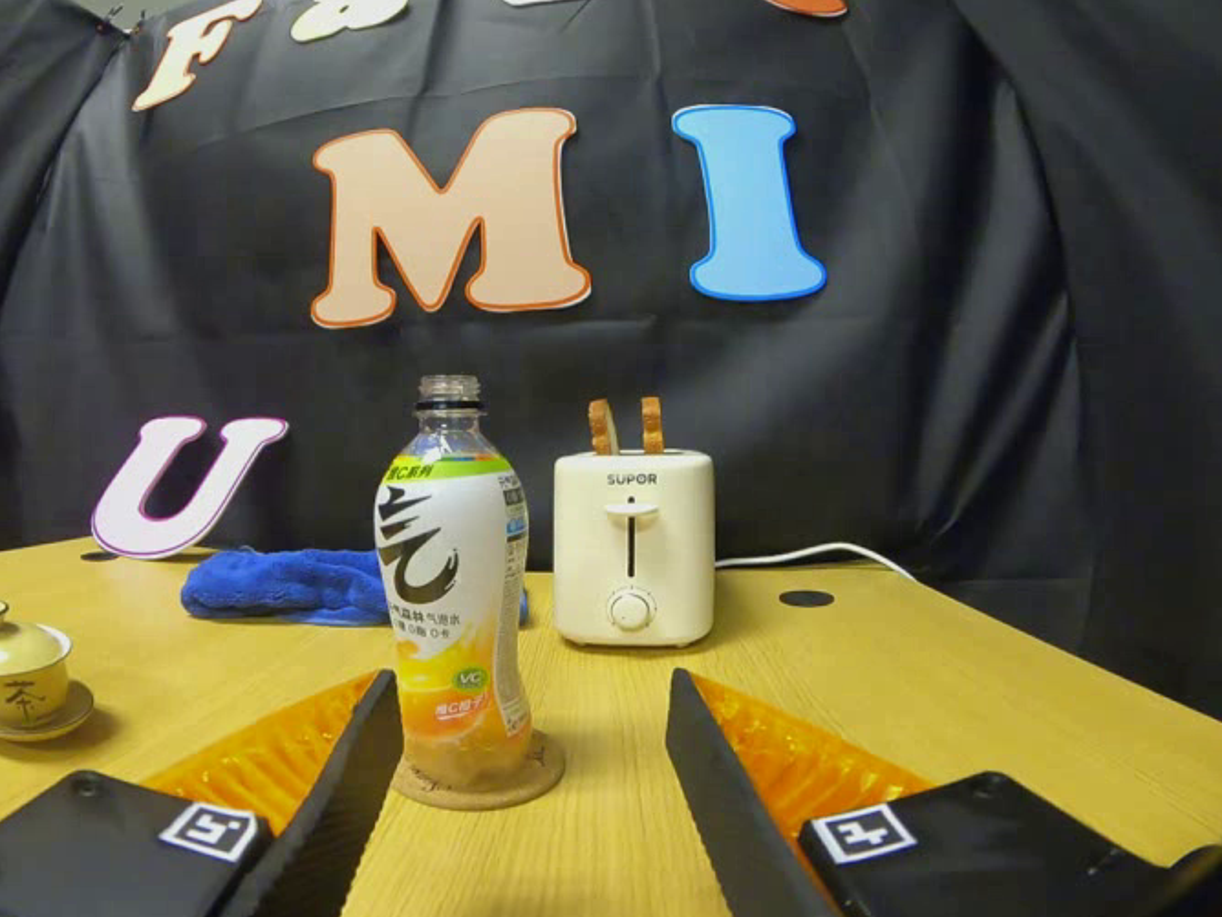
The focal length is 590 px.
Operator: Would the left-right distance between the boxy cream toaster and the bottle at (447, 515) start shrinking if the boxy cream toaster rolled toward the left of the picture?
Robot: yes
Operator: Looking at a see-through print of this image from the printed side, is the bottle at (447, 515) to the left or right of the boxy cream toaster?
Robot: left
